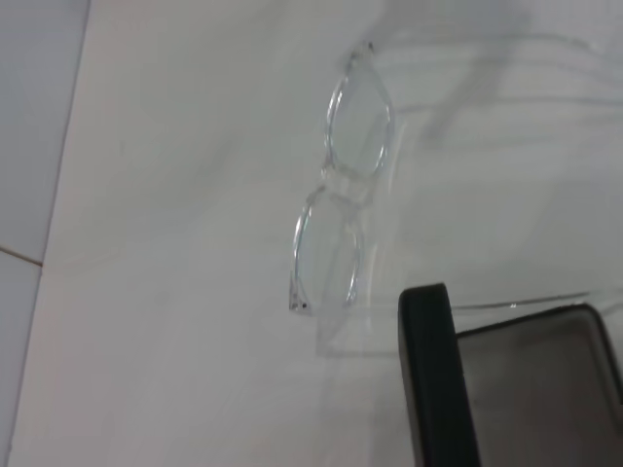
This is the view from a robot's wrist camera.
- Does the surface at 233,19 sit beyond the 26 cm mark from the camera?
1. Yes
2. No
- 1. Yes
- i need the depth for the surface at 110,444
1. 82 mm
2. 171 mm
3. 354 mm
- 3. 354 mm
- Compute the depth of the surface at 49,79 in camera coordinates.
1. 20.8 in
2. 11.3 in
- 1. 20.8 in
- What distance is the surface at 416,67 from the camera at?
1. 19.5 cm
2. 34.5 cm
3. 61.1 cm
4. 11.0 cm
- 2. 34.5 cm
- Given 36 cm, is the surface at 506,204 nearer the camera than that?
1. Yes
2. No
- 1. Yes
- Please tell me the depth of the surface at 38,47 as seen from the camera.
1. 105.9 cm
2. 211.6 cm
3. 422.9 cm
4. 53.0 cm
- 4. 53.0 cm
